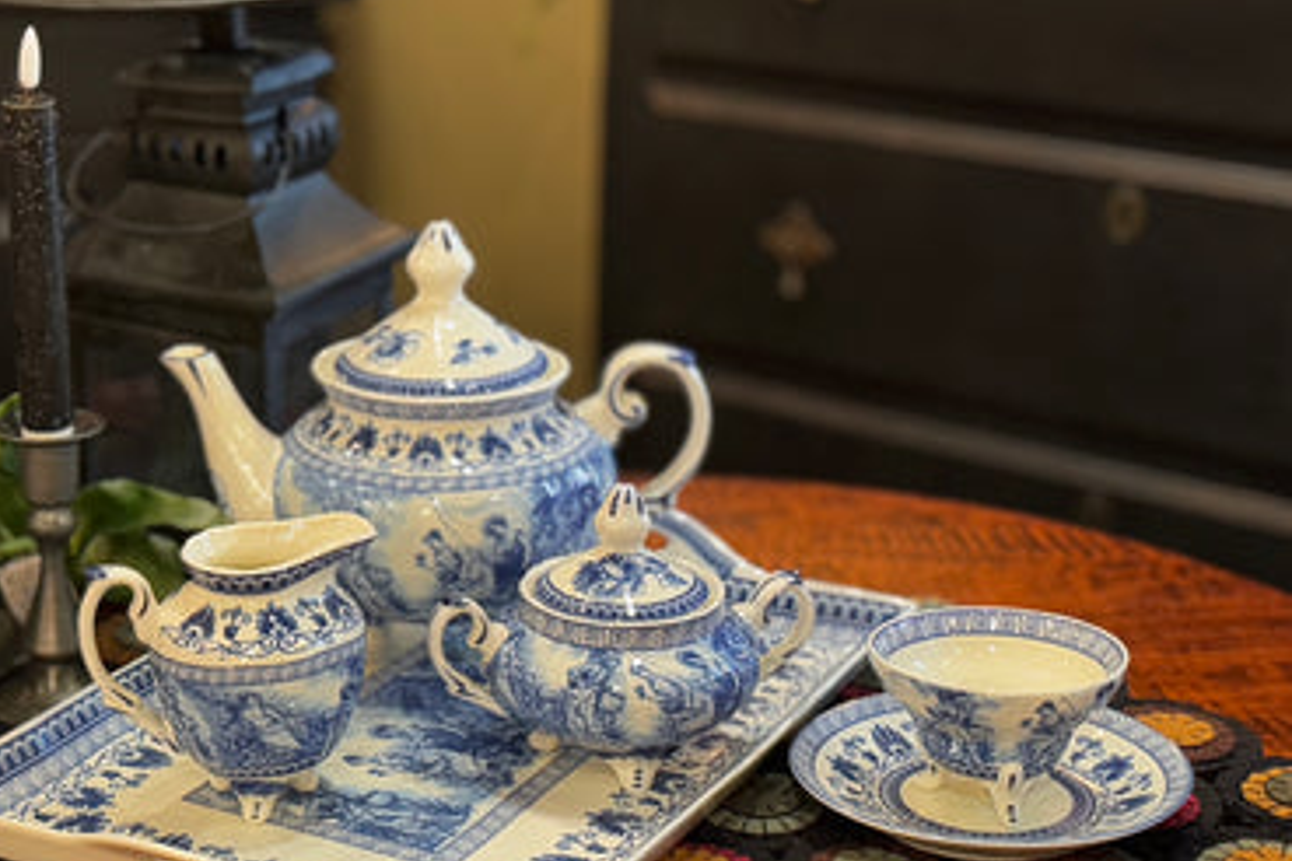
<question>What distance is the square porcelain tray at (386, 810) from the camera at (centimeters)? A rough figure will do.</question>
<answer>roughly 144cm</answer>
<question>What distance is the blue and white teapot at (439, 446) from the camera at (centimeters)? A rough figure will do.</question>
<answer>roughly 150cm</answer>
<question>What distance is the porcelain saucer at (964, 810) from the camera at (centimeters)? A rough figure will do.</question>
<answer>roughly 143cm</answer>
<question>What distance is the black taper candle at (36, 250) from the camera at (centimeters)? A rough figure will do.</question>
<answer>roughly 149cm</answer>
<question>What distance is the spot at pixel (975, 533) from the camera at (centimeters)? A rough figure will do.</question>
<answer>roughly 176cm</answer>
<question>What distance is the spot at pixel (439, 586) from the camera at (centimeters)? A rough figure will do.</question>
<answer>roughly 150cm</answer>
